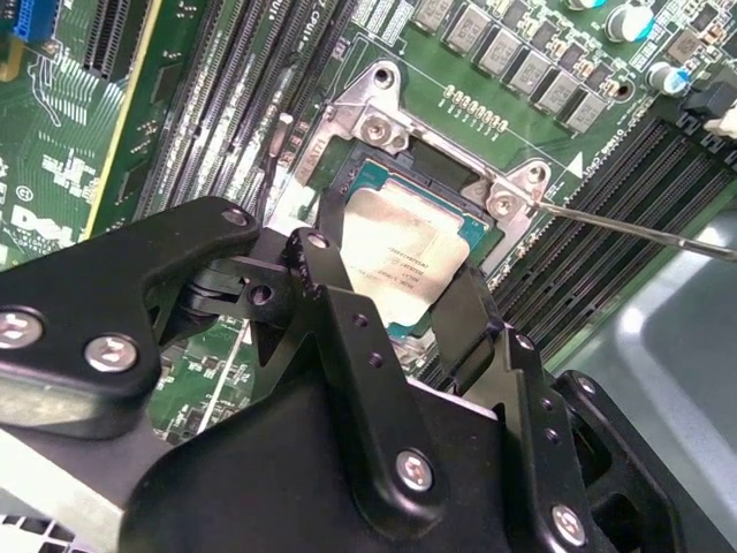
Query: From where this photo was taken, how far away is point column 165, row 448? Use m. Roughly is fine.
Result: Roughly 0.06 m.
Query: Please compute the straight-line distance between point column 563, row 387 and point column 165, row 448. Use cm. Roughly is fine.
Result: Straight line: 9 cm.
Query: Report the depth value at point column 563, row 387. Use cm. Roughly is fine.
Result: 11 cm or so.
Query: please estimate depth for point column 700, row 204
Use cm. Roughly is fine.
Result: I'd estimate 15 cm.
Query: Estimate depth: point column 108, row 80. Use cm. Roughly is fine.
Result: I'd say 12 cm.
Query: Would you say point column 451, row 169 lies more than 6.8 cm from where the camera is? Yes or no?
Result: yes
